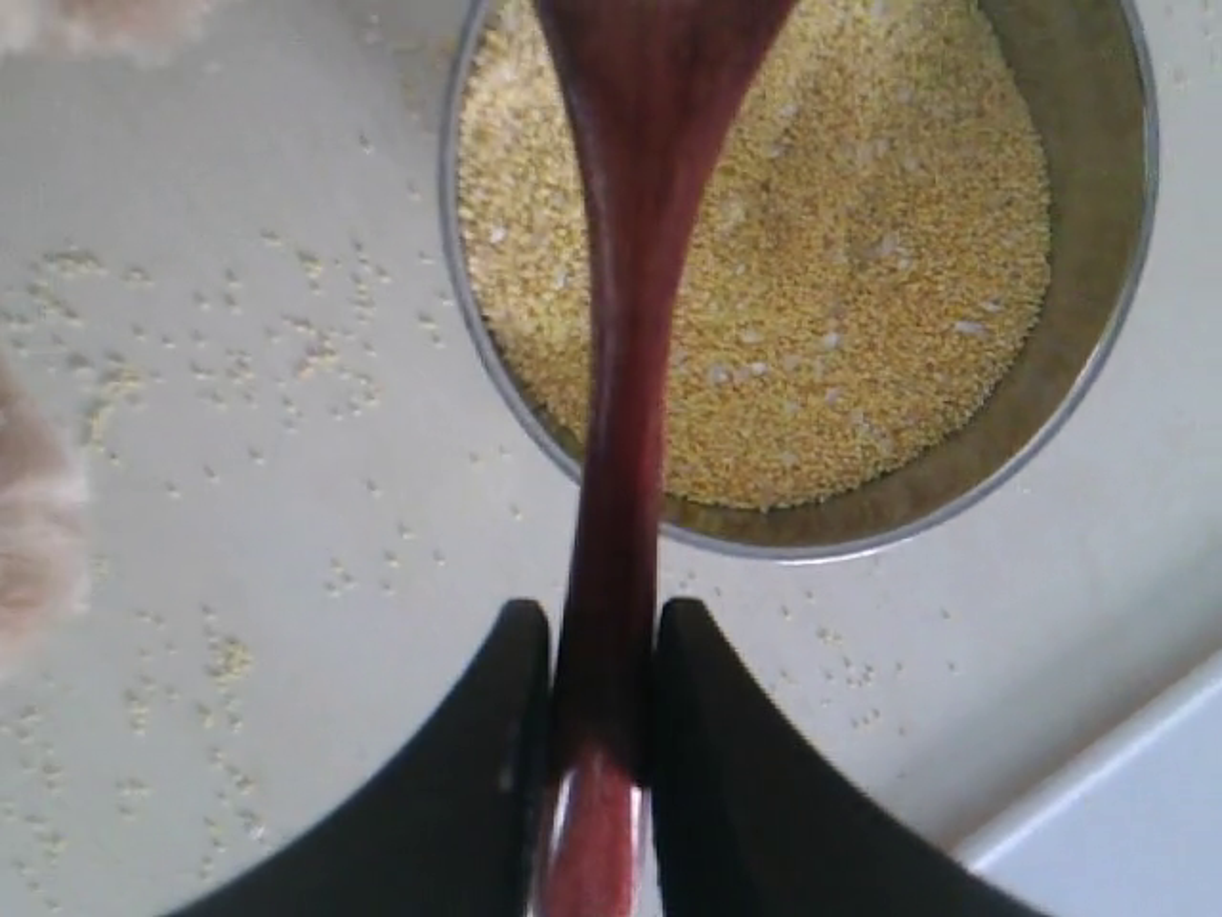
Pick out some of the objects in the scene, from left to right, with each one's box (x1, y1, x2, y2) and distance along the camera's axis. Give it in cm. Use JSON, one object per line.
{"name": "round metal bowl", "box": [441, 0, 1159, 562], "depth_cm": 19.0}
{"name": "yellow grain", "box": [458, 0, 1050, 508], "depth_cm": 20.7}
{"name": "white tray", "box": [960, 655, 1222, 917], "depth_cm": 29.4}

